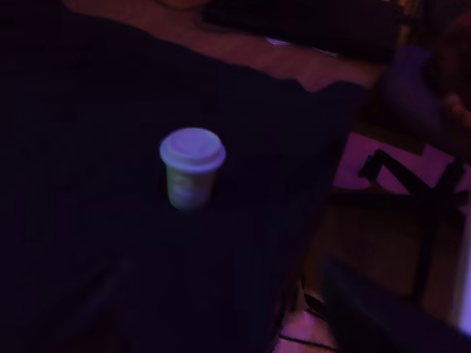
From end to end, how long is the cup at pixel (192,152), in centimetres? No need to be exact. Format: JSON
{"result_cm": 5}
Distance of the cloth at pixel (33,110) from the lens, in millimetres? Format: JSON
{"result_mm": 326}
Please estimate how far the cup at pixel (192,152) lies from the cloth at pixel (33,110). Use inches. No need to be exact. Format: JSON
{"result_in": 6}
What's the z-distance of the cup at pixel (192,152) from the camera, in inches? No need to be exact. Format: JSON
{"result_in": 9}
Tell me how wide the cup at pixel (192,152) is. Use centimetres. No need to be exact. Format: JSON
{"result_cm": 3}
